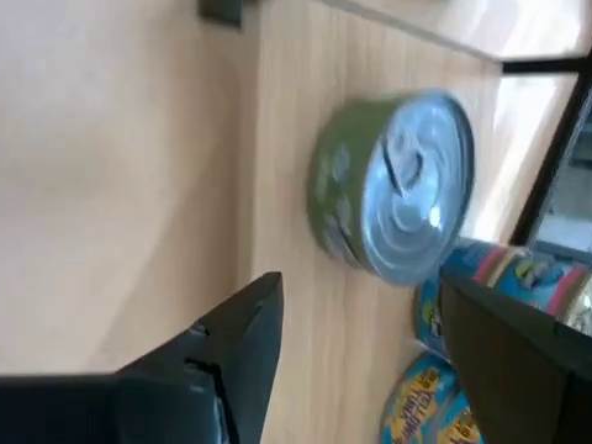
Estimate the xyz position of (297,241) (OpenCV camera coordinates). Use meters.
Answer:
(0.001, 0.008, 0.178)

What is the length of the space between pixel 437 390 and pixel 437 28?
9.57 inches

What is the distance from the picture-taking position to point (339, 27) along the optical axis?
165 mm

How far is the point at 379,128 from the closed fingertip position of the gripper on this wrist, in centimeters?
7.3

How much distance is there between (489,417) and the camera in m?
0.08

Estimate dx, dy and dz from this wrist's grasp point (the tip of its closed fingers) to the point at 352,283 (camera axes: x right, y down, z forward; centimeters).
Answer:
(1.2, 1.4, 10.1)

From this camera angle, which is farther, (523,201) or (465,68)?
(523,201)

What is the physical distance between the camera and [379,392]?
25.3 cm

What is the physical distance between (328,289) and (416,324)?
91 mm

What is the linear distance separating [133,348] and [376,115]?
148mm

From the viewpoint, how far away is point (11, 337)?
0.508 feet

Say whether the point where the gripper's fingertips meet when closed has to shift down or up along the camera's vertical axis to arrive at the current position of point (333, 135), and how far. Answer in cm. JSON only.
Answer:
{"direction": "up", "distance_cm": 5.4}

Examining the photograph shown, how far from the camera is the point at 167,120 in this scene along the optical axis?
0.566 ft

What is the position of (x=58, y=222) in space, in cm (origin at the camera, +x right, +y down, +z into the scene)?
(-8.9, 0.0, 15.6)

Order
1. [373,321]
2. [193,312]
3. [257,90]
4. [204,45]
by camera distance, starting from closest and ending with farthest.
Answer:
[257,90]
[204,45]
[193,312]
[373,321]

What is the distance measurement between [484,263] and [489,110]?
0.11 meters

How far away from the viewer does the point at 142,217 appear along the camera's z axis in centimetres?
17.6

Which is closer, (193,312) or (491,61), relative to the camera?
(193,312)

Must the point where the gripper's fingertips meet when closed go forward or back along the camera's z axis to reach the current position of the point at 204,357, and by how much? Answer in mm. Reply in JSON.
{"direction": "back", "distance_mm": 45}

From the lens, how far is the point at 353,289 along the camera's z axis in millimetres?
212

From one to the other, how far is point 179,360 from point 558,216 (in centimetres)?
389.5

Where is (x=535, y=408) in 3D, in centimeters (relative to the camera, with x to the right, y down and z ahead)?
(4.0, 3.1, 6.4)

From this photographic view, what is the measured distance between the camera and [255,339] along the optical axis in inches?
3.00

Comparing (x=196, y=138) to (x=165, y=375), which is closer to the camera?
(x=165, y=375)

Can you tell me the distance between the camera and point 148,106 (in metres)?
0.17

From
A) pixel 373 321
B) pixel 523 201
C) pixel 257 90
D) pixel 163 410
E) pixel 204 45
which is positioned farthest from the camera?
pixel 523 201

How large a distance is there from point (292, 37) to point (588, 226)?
4760mm
